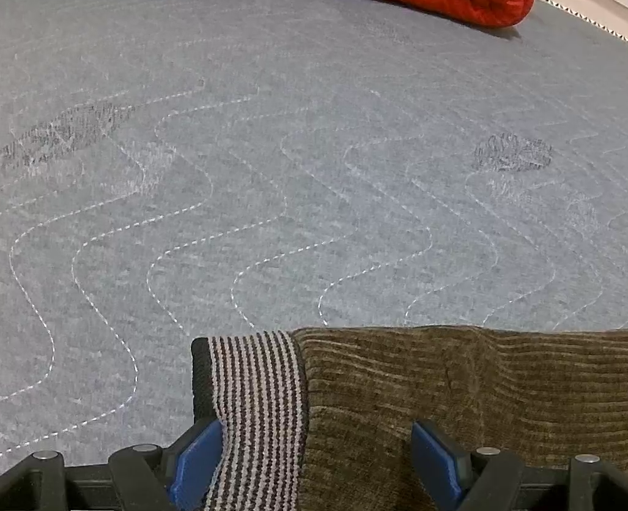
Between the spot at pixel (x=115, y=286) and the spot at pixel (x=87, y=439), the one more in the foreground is the spot at pixel (x=87, y=439).
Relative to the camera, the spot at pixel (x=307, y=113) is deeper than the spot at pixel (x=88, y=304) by 16.4 cm.
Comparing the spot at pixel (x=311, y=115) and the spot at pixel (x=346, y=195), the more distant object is the spot at pixel (x=311, y=115).
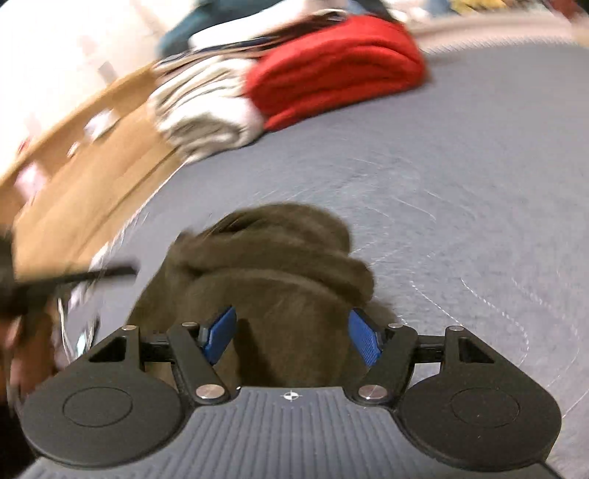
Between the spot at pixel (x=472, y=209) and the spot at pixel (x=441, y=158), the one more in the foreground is the spot at pixel (x=472, y=209).
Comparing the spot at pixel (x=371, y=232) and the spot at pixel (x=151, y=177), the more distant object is the spot at pixel (x=151, y=177).
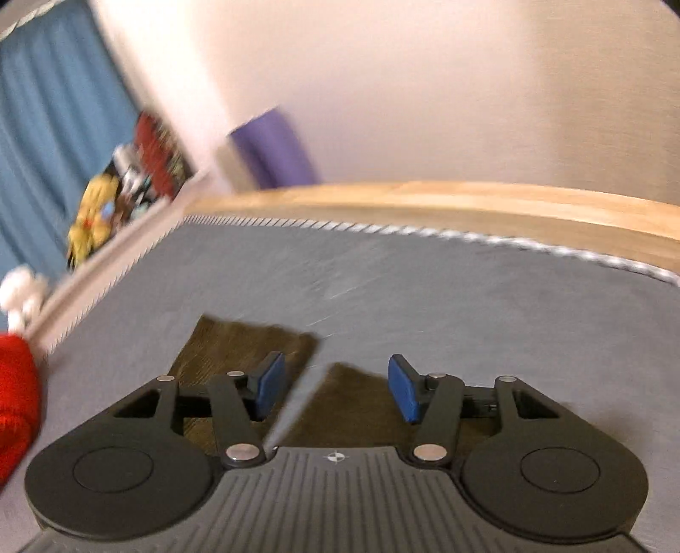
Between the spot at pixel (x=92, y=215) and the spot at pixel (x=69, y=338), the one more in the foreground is the spot at pixel (x=69, y=338).
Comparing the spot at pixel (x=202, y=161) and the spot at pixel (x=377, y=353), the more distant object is the spot at pixel (x=202, y=161).
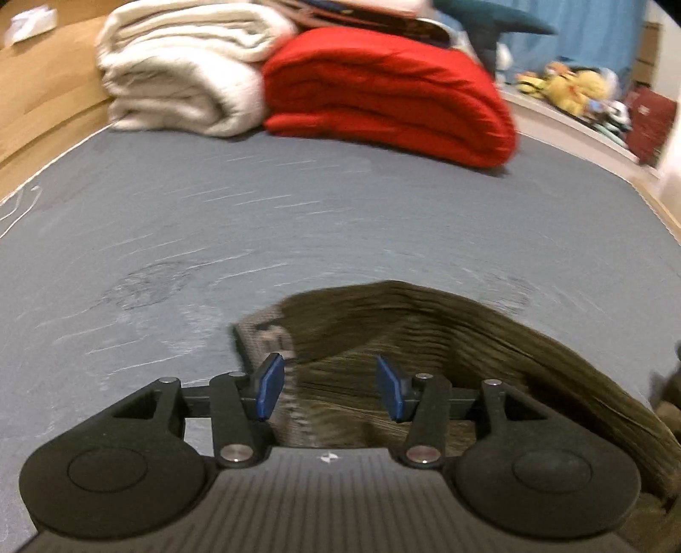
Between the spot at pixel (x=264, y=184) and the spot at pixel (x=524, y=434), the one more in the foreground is the spot at pixel (x=524, y=434).
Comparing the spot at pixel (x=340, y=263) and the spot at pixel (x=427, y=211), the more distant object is the spot at pixel (x=427, y=211).
